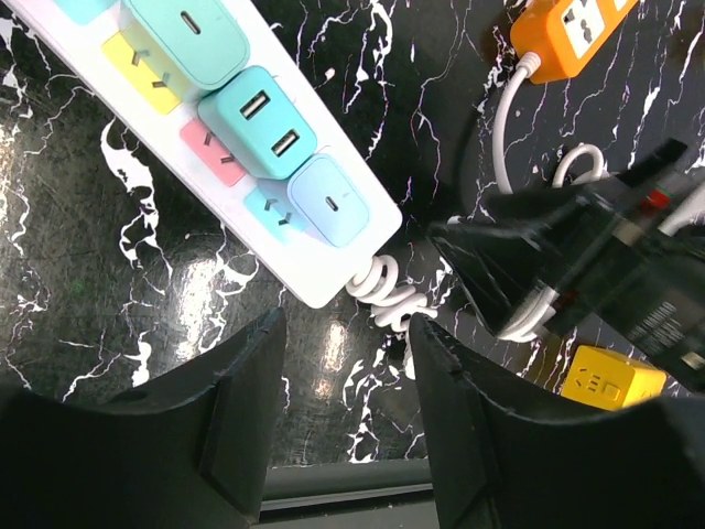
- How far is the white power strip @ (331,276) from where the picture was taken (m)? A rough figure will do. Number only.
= 0.24
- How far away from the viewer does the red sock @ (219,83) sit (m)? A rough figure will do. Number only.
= Not in frame.
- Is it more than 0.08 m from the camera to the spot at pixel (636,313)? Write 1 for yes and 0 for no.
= 1
